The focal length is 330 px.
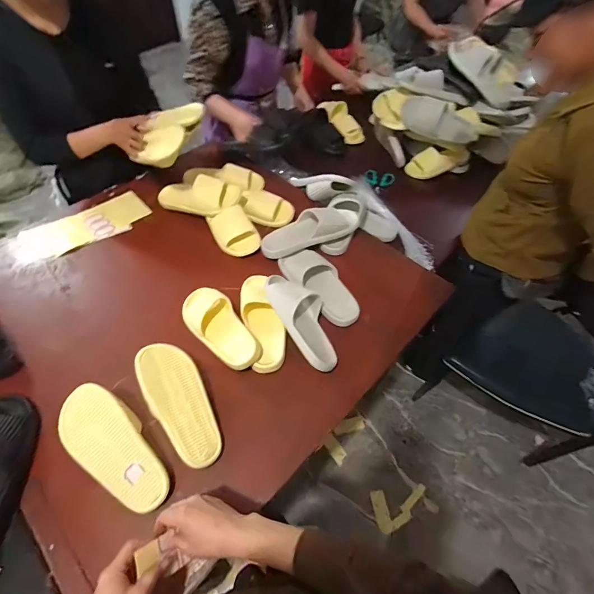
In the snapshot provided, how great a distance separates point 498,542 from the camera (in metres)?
1.390

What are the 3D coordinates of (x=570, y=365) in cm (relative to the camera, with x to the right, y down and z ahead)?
(117.4, 29.3, 143.6)

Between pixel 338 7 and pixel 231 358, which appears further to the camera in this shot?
pixel 338 7

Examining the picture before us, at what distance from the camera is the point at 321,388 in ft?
2.455

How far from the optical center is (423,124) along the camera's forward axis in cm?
126.1

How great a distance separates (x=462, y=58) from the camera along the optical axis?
1290 millimetres

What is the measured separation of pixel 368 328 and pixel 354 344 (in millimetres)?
48

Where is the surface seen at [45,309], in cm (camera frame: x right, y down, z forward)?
(-60.5, 3.0, 80.4)

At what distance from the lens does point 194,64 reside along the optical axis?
117.5cm

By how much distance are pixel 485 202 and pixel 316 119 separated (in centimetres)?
81.0

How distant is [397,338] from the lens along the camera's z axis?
0.745 meters

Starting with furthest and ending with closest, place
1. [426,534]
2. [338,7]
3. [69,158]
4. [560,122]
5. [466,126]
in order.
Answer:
1. [338,7]
2. [426,534]
3. [466,126]
4. [69,158]
5. [560,122]

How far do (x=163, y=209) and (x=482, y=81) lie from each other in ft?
4.256

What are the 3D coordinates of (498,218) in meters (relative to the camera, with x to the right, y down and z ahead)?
(0.564, -0.220, 0.935)

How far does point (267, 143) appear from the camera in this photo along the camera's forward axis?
1192 millimetres

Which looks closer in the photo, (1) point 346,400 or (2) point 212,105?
(1) point 346,400

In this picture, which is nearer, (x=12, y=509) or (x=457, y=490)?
(x=12, y=509)

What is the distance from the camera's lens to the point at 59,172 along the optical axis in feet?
3.595

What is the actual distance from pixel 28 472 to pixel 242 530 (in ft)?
1.455

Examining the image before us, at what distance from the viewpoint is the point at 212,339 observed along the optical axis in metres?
0.758

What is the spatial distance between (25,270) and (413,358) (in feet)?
5.000

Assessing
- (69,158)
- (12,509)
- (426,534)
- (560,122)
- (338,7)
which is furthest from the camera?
(338,7)

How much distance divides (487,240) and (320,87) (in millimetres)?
1382
